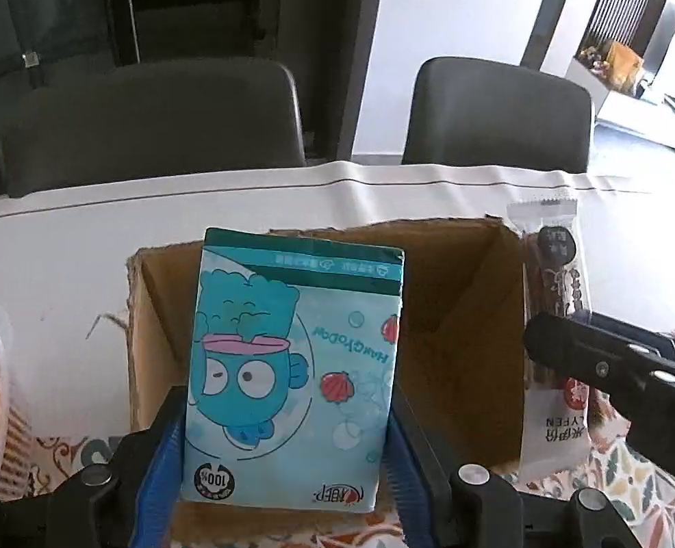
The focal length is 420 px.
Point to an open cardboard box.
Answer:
(460, 303)

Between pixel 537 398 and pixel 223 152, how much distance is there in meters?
0.427

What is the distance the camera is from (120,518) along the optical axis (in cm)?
6.0

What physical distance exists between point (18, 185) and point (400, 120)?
1.315m

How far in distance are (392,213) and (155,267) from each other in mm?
310

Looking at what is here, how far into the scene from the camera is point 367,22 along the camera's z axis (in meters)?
1.116

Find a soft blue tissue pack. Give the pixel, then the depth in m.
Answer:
[292,364], 0.099 m

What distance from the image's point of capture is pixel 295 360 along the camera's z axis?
0.099 m

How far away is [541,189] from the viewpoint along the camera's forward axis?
550 mm

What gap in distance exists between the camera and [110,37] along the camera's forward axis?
1023 millimetres

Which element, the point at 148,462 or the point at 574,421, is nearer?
the point at 148,462

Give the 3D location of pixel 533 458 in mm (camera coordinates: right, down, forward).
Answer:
(75, 66, 133)

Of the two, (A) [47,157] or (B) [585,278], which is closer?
(B) [585,278]

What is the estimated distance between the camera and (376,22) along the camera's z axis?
1122 millimetres

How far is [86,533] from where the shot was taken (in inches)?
2.04

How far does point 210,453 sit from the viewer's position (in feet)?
0.307

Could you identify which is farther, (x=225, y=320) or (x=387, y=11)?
(x=387, y=11)

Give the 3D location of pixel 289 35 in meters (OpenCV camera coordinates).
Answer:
(-0.146, -0.856, 1.333)

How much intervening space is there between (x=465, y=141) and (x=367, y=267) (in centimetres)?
53.2
